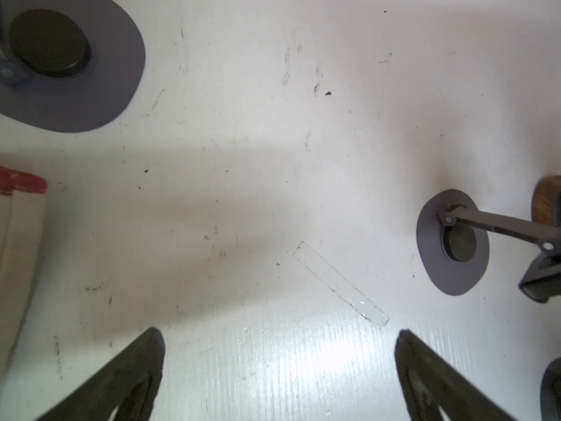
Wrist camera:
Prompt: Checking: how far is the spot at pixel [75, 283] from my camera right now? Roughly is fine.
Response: Approximately 12 cm.

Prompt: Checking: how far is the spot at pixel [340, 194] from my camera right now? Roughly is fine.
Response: Approximately 18 cm.

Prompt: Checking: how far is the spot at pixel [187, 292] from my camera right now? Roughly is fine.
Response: Approximately 14 cm.

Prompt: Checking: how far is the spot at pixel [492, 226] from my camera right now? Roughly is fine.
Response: Approximately 17 cm.

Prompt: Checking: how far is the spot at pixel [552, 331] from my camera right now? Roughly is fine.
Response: Approximately 24 cm.

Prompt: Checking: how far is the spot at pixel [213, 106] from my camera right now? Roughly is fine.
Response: Approximately 15 cm.

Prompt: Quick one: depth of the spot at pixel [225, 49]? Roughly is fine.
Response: Approximately 16 cm.

